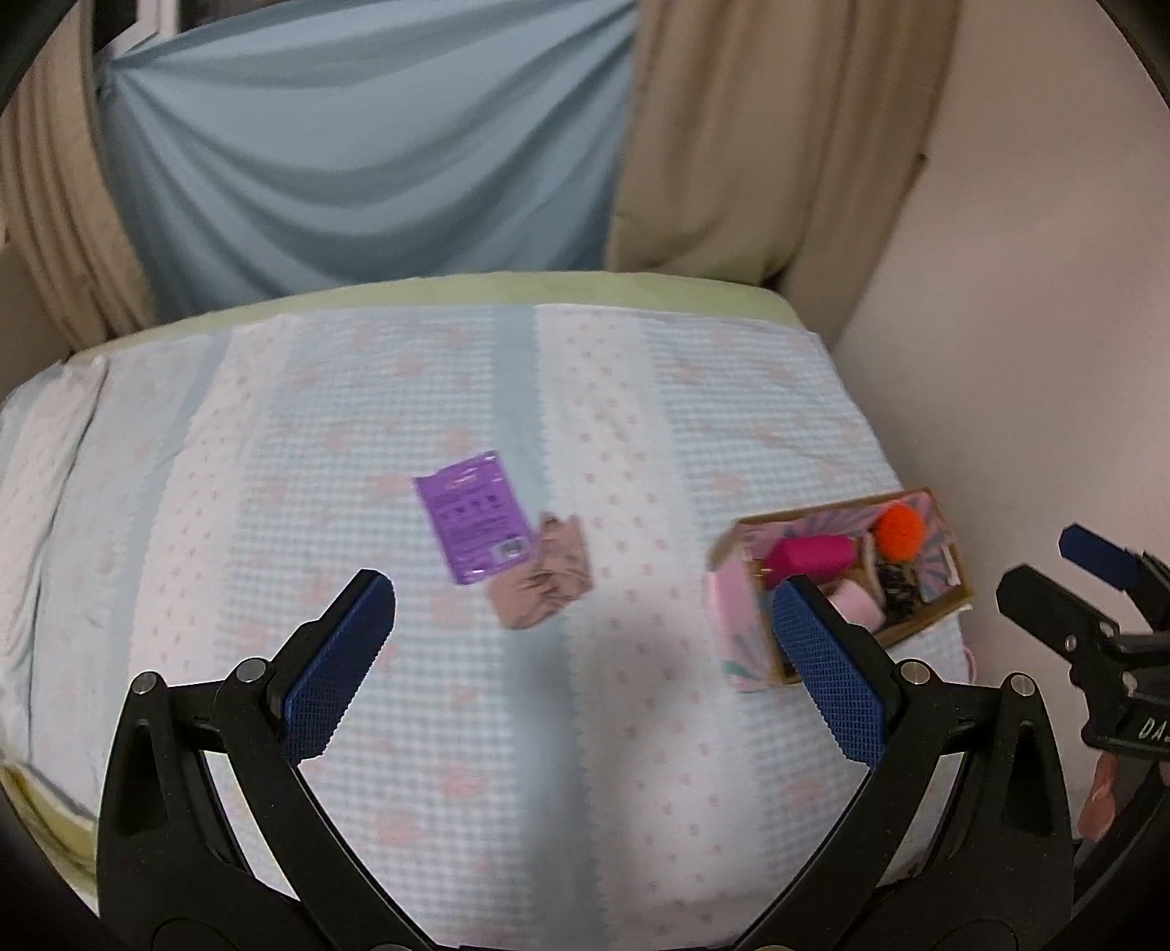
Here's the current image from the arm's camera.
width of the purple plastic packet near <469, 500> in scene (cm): 10.3
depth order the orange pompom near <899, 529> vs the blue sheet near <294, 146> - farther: blue sheet
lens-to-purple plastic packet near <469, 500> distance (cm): 52.5
